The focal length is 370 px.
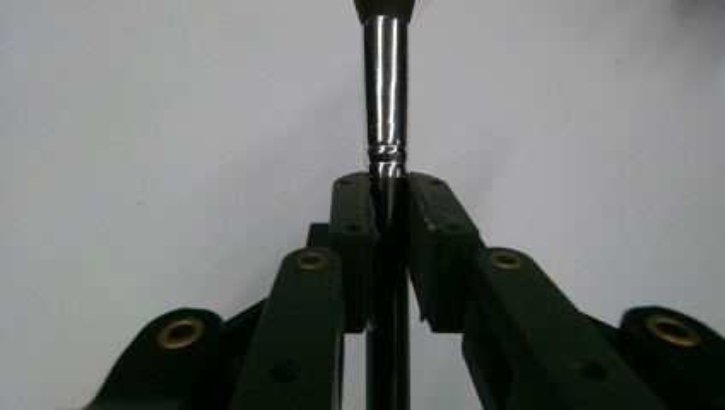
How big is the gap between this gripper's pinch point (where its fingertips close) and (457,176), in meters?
0.100

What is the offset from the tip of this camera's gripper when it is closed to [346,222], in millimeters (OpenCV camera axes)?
(-13, 2, -35)

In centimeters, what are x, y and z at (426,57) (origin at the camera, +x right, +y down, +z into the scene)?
(4.2, -9.9, 24.6)

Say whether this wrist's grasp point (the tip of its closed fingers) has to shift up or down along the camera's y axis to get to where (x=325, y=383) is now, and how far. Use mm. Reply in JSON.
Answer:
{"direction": "down", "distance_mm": 21}

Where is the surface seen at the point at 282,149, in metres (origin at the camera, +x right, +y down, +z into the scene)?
(-0.044, -0.031, 0.204)

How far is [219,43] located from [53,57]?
10.0 cm

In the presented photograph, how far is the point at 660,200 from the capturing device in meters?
0.200

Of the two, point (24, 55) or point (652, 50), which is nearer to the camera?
point (24, 55)

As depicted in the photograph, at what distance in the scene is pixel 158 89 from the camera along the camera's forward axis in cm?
22.1

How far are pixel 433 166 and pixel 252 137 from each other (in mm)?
102

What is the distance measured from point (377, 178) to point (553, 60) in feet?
0.733

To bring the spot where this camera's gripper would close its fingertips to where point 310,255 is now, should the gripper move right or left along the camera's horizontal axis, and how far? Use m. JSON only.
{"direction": "left", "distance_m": 0.020}

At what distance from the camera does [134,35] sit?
24.3 centimetres

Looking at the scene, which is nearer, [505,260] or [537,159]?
[505,260]

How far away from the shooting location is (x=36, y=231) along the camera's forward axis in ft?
0.569

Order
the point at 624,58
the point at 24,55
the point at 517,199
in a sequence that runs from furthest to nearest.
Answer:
the point at 624,58 → the point at 24,55 → the point at 517,199

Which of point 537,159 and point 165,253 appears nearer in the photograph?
point 165,253

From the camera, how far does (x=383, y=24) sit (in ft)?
0.298

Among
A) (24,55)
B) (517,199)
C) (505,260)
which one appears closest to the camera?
(505,260)

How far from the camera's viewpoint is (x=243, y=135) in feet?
0.679

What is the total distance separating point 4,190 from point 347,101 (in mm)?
182

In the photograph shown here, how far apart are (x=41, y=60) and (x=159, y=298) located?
0.182m

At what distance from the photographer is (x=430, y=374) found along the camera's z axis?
0.153 metres

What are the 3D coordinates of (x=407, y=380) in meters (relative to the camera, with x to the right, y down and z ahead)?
(0.011, 0.044, 0.092)

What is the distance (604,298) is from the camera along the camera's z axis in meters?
0.172

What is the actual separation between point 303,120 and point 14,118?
159 mm

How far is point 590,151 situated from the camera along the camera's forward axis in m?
0.215
